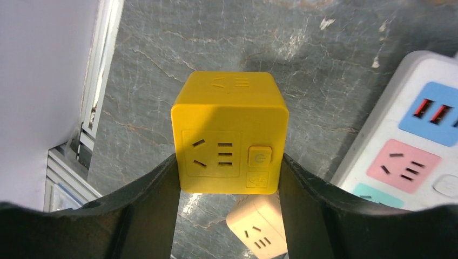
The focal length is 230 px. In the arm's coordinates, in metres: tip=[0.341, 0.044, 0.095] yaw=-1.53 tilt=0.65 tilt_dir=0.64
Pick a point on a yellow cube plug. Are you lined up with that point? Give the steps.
Yellow cube plug: pixel (229, 111)
Spot straight below the gripper: (229, 159)
Offset right in the picture: about 0.011 m
Offset up in the picture: about 0.039 m
Picture right, in the arm's axes = (cos(yaw), sin(yaw)) = (cos(-1.53), sin(-1.53)) = (0.041, -0.999)
Picture up, in the arm's axes = (-sin(yaw), cos(yaw)) = (0.999, 0.041)
Move = offset right * picture right + offset up * picture up = 0.011 * (0.041, -0.999) + 0.039 * (0.999, 0.041) = (0.039, -0.009) m
Goal = tip + move = (0.341, 0.044) + (0.039, -0.009) = (0.380, 0.035) m
Distance to move = sqrt(0.039^2 + (-0.009)^2) = 0.040 m
Lined up (within 0.02 m)? 0.040 >= 0.02, so no
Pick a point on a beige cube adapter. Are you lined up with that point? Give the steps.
Beige cube adapter: pixel (255, 219)
Spot straight below the gripper: (229, 159)
Offset right in the picture: about 0.009 m
Offset up in the picture: about -0.072 m
Picture right, in the arm's axes = (cos(yaw), sin(yaw)) = (cos(-1.53), sin(-1.53)) = (0.041, -0.999)
Picture up, in the arm's axes = (-sin(yaw), cos(yaw)) = (0.999, 0.041)
Move = offset right * picture right + offset up * picture up = 0.009 * (0.041, -0.999) + (-0.072) * (0.999, 0.041) = (-0.072, -0.012) m
Goal = tip + move = (0.341, 0.044) + (-0.072, -0.012) = (0.269, 0.032) m
Distance to move = sqrt((-0.072)^2 + (-0.012)^2) = 0.073 m
Lined up (within 0.02 m)? 0.073 >= 0.02, so no
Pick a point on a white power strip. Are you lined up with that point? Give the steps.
White power strip: pixel (398, 169)
Spot straight below the gripper: (229, 159)
Offset right in the picture: about 0.106 m
Offset up in the picture: about -0.015 m
Picture right, in the arm's axes = (cos(yaw), sin(yaw)) = (cos(-1.53), sin(-1.53)) = (0.041, -0.999)
Picture up, in the arm's axes = (-sin(yaw), cos(yaw)) = (0.999, 0.041)
Move = offset right * picture right + offset up * picture up = 0.106 * (0.041, -0.999) + (-0.015) * (0.999, 0.041) = (-0.011, -0.107) m
Goal = tip + move = (0.341, 0.044) + (-0.011, -0.107) = (0.330, -0.063) m
Distance to move = sqrt((-0.011)^2 + (-0.107)^2) = 0.108 m
Lined up (within 0.02 m)? 0.108 >= 0.02, so no
